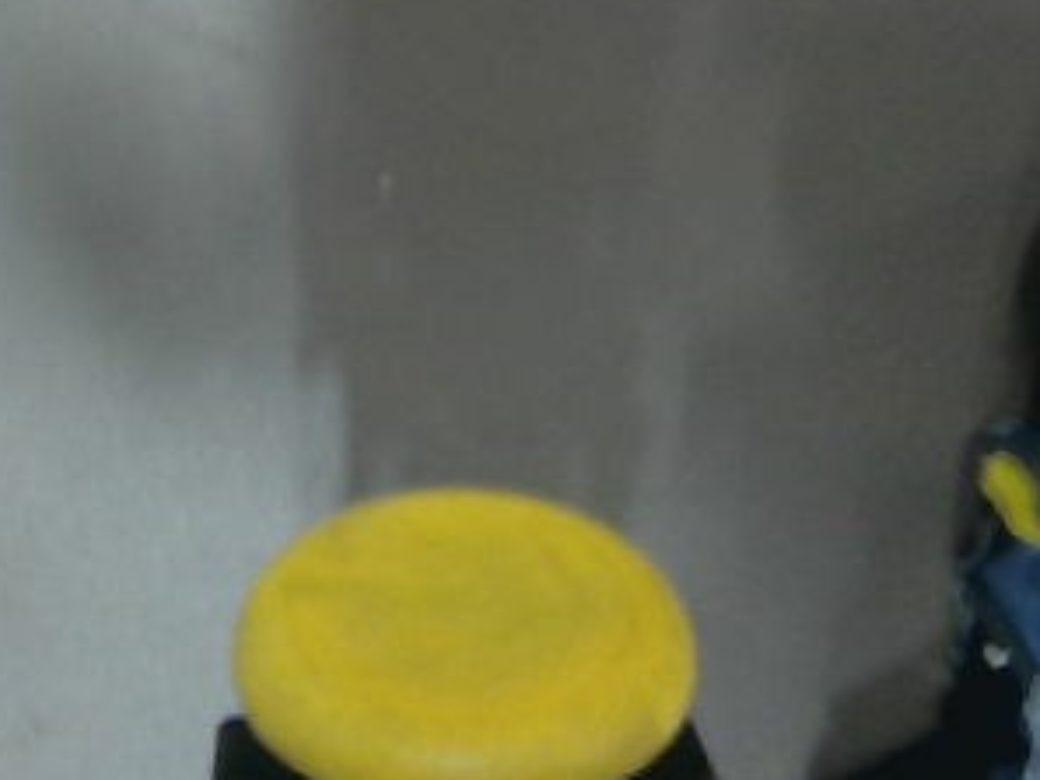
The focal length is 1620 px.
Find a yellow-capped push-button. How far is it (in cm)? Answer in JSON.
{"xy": [449, 648], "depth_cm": 13.4}
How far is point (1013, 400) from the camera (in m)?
0.206
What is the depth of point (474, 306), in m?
0.200
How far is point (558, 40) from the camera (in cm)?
18.9
